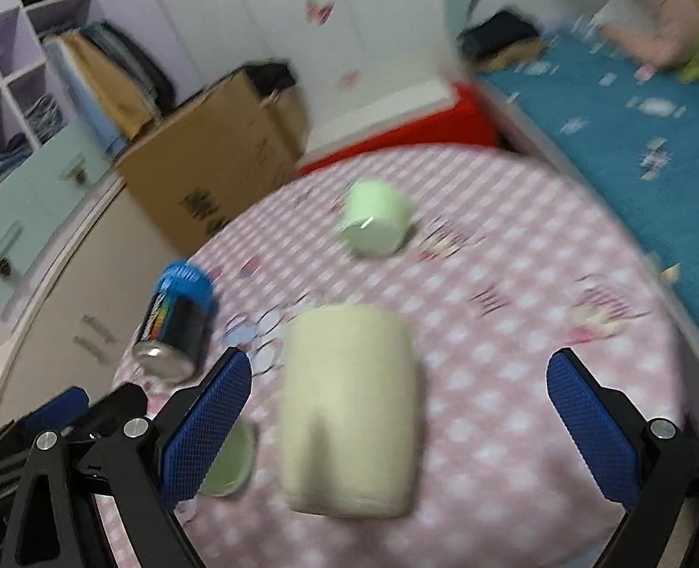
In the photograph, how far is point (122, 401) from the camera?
0.138m

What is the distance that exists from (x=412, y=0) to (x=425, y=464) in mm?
1660

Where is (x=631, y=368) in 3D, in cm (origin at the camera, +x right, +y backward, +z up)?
(16.0, -16.5, -5.4)

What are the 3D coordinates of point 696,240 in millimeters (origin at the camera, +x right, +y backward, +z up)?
(592, -423, 58)

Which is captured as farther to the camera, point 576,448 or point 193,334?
point 193,334

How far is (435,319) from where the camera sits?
0.259 metres

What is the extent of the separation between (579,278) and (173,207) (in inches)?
46.35

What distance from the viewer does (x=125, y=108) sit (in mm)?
1063

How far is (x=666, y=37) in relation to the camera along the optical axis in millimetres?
630

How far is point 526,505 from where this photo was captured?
0.497 feet

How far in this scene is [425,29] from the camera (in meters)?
1.304

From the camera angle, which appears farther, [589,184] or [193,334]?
[589,184]

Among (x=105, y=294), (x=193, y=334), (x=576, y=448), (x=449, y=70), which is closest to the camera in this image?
(x=576, y=448)

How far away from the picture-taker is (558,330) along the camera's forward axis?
206 mm

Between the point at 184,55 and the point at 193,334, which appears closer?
the point at 193,334

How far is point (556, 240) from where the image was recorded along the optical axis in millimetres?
250

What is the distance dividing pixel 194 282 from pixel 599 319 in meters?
0.363

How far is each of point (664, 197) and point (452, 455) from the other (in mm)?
684

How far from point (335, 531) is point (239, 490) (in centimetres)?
8.4

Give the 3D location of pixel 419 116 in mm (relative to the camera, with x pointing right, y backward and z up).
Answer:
(256, -1274, 631)

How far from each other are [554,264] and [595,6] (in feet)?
6.039

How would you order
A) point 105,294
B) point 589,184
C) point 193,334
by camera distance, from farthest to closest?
1. point 105,294
2. point 589,184
3. point 193,334

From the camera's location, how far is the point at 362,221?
300 millimetres
